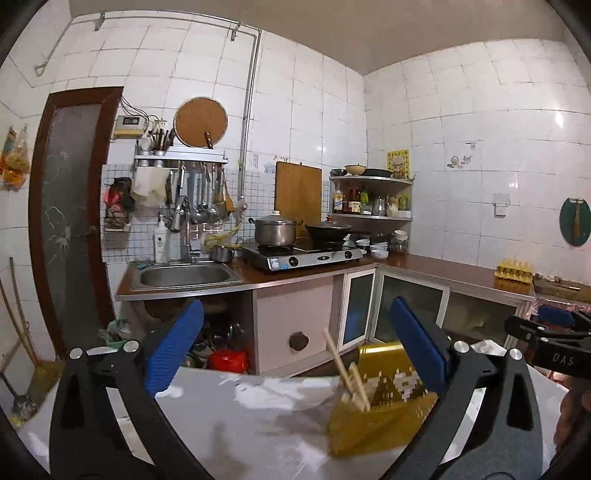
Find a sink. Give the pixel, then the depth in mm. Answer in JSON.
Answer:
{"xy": [185, 275], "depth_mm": 1042}

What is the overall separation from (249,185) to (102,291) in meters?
1.264

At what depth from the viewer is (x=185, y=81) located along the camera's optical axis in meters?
1.172

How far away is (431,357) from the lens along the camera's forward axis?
6.4cm

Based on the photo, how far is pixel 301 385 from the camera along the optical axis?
369mm

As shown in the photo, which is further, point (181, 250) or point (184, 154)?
point (181, 250)

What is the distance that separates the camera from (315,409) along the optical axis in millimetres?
309

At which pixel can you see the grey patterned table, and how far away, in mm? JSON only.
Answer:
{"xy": [240, 425], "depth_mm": 261}

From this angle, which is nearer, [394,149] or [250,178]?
[250,178]

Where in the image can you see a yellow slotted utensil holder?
(384, 403)

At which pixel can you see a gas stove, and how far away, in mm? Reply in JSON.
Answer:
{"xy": [307, 255], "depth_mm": 1256}

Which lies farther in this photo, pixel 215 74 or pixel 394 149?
pixel 394 149

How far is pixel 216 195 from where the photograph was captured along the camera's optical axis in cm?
139.1

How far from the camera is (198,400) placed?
0.977 ft

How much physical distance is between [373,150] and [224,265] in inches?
72.62

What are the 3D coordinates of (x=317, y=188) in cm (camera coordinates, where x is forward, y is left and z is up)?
(186.5, -18.0, 38.9)

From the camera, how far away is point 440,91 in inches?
56.31

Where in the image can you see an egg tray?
(515,268)

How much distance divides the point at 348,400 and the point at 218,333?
1.306 m

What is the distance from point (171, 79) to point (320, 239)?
153.4cm

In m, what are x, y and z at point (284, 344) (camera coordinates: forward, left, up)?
(1.210, 0.064, -0.629)

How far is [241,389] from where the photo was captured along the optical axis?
343 mm

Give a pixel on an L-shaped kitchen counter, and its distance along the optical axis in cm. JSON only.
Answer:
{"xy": [443, 271], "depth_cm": 124.3}
